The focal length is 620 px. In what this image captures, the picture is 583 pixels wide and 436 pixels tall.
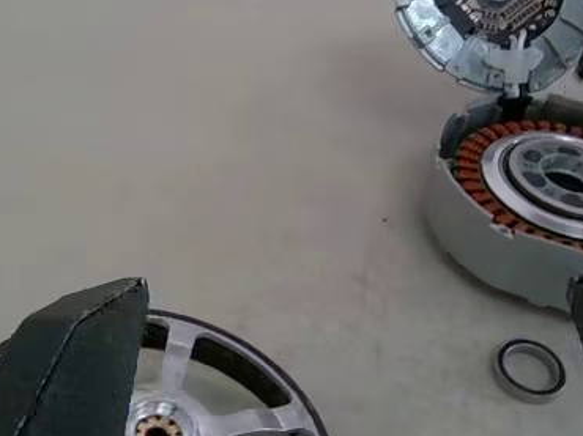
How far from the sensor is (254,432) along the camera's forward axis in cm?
10.6

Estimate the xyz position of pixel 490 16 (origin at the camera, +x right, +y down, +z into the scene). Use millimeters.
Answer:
(58, -59, 183)

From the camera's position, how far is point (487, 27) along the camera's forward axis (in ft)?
0.599

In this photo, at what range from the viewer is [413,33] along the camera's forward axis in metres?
0.179

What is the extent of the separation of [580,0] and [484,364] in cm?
11.3

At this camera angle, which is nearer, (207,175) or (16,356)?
(16,356)

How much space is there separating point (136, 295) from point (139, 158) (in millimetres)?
92

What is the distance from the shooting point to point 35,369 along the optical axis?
0.212 ft

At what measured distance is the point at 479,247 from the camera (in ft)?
0.512

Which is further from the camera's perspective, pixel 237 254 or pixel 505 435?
pixel 237 254

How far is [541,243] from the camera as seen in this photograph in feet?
0.482

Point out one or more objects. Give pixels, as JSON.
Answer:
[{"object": "tiny thin ring", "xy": [528, 369]}]

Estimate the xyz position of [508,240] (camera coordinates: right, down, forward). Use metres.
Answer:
(0.053, 0.006, 0.150)

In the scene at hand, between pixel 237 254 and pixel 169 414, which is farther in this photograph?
pixel 237 254

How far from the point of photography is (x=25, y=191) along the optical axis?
169 mm

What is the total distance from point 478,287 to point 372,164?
0.053 m

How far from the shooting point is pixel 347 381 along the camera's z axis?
0.136 m
